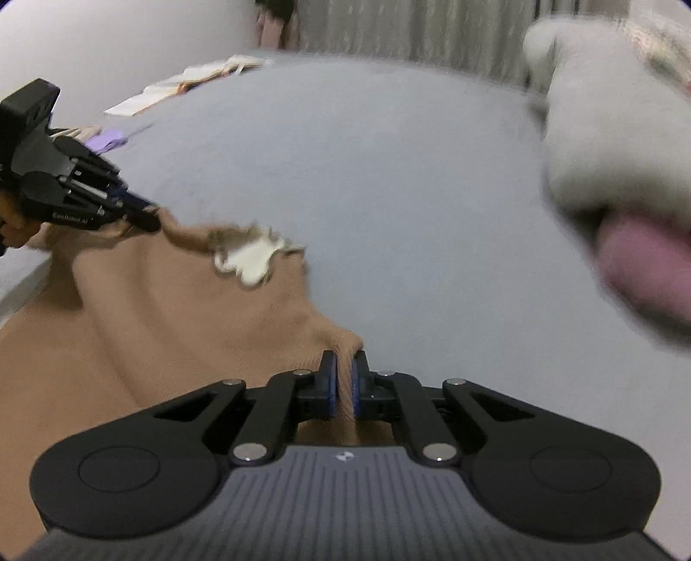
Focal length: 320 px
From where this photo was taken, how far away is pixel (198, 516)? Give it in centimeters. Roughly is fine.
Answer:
4
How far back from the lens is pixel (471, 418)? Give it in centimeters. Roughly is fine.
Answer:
7
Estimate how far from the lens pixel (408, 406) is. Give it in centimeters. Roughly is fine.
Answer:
8
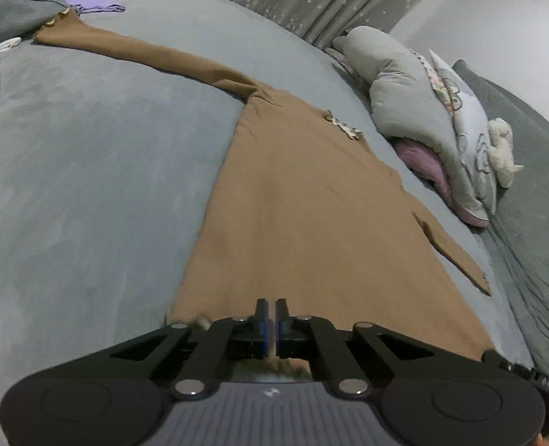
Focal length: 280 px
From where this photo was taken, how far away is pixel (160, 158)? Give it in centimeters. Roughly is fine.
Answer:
22
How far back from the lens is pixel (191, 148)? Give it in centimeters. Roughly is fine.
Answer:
25
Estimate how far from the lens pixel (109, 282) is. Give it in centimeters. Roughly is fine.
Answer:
14
